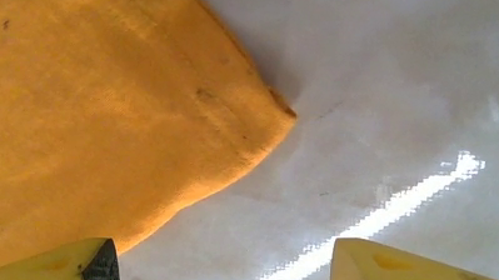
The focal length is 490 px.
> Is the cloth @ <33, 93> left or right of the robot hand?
left
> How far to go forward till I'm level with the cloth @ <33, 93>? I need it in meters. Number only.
0.069
